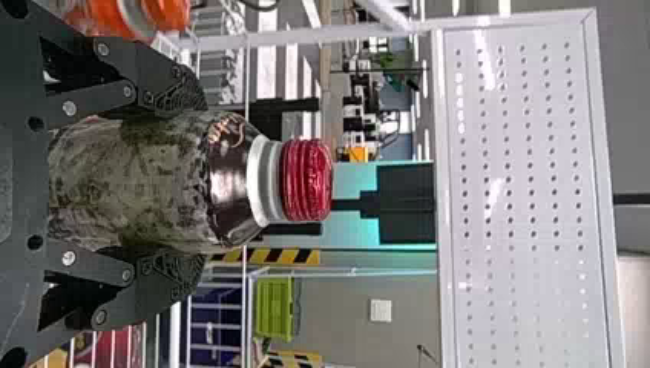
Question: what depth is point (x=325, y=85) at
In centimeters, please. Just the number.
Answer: 665.3

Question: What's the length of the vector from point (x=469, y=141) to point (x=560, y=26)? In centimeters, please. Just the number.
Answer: 17.8

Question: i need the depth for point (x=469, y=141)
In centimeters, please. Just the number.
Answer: 40.0

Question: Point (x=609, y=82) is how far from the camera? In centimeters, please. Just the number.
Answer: 216.9

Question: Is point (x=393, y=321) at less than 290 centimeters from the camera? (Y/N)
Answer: Y

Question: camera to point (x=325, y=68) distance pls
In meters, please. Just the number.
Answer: 6.450

